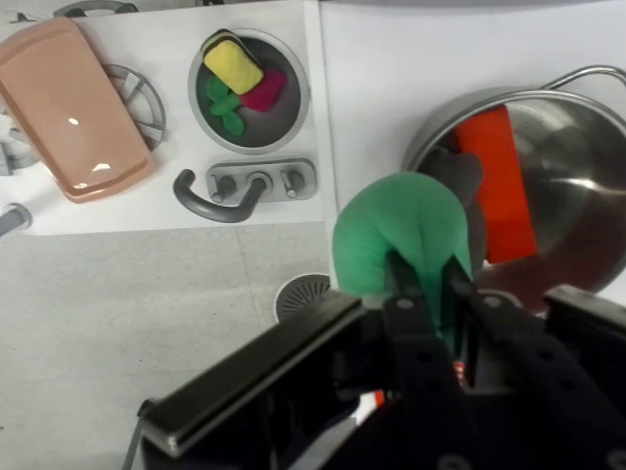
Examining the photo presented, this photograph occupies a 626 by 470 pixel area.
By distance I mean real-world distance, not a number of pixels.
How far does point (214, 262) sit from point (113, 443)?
0.827m

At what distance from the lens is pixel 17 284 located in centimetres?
142.9

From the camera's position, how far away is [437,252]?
0.148 m

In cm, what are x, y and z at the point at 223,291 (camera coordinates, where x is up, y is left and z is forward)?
(-15.7, 24.6, 134.5)

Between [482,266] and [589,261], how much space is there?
5.5 cm

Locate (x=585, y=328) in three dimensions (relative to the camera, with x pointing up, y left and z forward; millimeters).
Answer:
(-23, -65, 112)

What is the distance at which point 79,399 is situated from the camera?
159.1 cm

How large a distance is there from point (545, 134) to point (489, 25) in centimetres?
6.4

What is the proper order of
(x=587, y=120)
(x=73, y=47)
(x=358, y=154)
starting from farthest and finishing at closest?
(x=73, y=47) → (x=358, y=154) → (x=587, y=120)

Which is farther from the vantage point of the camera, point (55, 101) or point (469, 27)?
point (55, 101)

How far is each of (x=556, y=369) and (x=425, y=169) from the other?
0.167 metres

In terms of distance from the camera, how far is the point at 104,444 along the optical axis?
166.6cm

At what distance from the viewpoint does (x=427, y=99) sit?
0.264 m

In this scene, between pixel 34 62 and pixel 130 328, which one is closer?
pixel 34 62

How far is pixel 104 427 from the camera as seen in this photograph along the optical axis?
5.353 feet

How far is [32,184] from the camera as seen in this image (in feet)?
2.456

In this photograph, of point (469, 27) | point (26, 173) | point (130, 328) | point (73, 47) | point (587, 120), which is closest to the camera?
point (587, 120)

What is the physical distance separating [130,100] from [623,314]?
0.672m

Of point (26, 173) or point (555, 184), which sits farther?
point (26, 173)

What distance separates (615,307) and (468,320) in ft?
0.122

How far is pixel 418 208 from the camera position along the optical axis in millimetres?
155

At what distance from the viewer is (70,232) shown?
2.549 feet

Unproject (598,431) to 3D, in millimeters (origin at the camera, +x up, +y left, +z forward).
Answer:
(-31, -45, 72)
